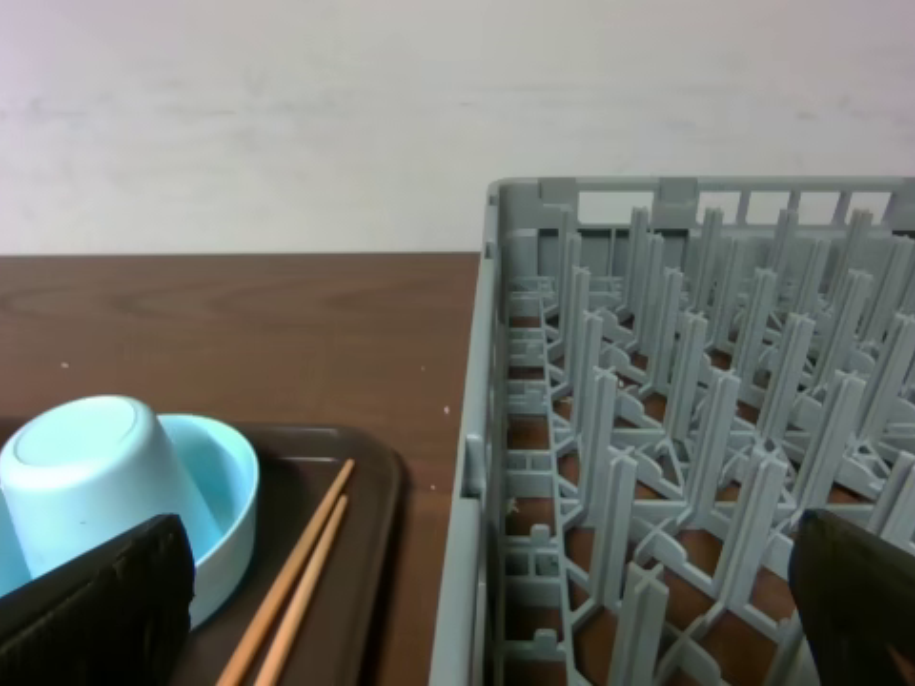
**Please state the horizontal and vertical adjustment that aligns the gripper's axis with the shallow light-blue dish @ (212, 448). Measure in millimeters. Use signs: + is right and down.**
(-134, 107)

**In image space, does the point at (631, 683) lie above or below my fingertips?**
below

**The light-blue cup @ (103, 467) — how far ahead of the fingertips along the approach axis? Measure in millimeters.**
121

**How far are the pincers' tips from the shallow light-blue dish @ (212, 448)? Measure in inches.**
10.0

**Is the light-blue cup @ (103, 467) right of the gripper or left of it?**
left

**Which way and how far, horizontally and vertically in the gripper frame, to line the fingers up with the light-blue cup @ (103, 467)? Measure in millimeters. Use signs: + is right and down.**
(-144, 71)

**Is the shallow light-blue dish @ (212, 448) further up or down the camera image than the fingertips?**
up

